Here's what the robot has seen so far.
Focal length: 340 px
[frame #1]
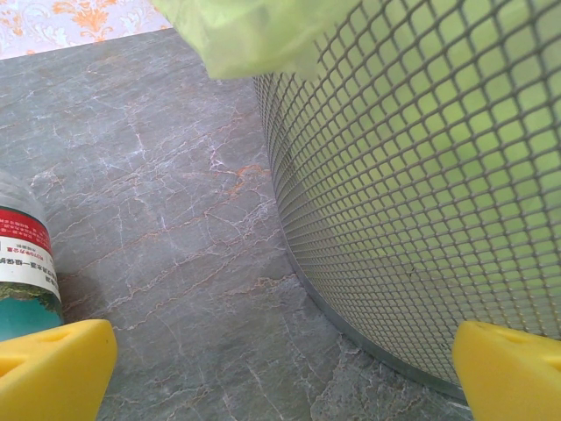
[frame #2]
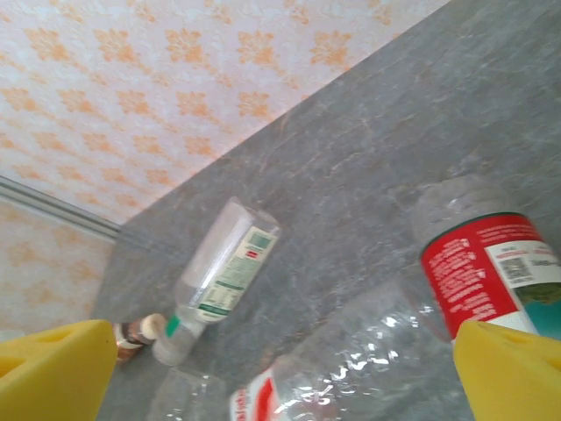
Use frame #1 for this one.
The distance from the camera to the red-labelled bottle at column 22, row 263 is 13.8 centimeters.
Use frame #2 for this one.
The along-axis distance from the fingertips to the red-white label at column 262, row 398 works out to 8.3 centimeters.
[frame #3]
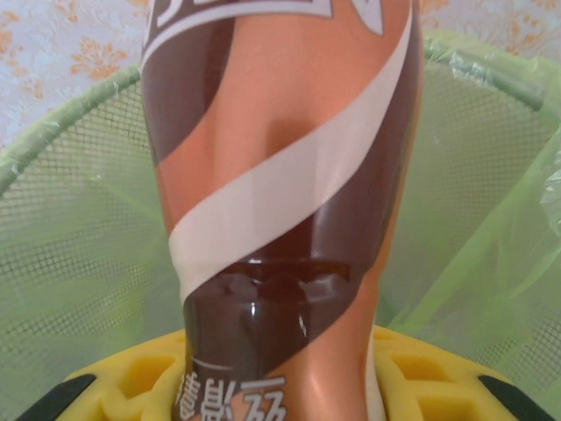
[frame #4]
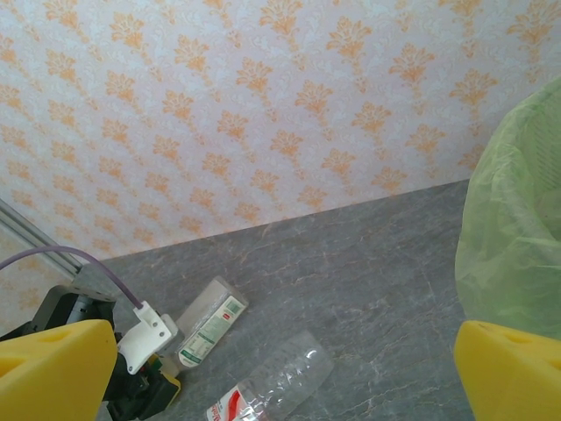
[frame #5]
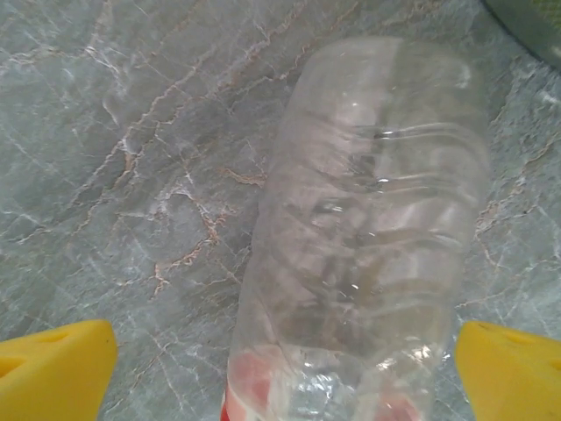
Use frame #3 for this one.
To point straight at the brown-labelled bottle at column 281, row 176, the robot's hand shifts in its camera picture up.
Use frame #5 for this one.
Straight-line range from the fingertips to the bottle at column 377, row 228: 6.7 centimeters.
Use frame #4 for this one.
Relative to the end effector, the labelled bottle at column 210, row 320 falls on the left.
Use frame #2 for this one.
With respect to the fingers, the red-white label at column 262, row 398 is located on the left.
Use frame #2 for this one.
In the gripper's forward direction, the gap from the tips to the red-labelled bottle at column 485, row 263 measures 7.7 centimeters.
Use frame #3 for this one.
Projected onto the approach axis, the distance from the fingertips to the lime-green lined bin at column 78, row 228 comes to 7.5 centimeters.
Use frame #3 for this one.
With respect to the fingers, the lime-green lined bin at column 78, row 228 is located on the left.
